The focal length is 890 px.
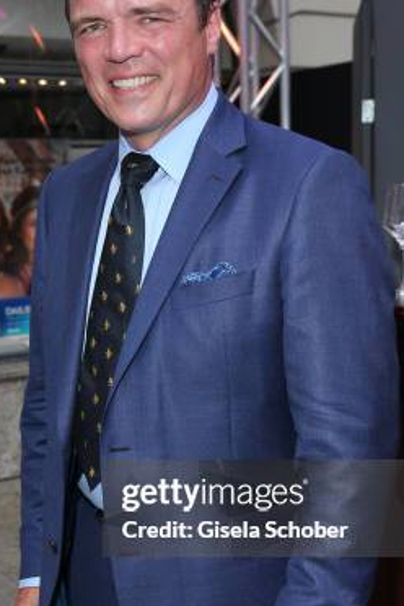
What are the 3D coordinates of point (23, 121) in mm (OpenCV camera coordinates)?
(-1504, -1528, 7570)

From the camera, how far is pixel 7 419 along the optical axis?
277 inches

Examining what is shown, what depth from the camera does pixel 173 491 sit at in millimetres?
1725

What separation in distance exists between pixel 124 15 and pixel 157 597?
44.5 inches

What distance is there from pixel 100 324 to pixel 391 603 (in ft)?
3.87

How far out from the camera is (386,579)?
2401mm

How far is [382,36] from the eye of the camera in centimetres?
485

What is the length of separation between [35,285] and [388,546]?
114cm

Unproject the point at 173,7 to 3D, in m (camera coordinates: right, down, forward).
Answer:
(-0.05, -0.56, 1.72)

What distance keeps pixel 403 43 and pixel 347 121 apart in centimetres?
204

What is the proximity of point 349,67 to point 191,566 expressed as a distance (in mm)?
5869

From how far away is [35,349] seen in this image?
7.38 ft

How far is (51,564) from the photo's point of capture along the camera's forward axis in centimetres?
195

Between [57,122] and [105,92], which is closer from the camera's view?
[105,92]

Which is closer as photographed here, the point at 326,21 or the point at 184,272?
the point at 184,272

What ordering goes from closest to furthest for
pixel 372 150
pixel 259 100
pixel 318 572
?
pixel 318 572, pixel 372 150, pixel 259 100

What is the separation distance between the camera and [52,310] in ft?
6.65

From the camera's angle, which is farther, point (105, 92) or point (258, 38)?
point (258, 38)

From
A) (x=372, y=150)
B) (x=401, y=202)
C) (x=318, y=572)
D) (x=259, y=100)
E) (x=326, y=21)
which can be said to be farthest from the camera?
(x=326, y=21)

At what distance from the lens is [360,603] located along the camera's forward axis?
5.24 feet

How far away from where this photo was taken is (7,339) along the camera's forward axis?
25.0 ft

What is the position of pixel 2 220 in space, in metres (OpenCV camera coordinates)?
(-1.70, -0.70, 7.62)

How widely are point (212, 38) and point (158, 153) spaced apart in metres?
0.26
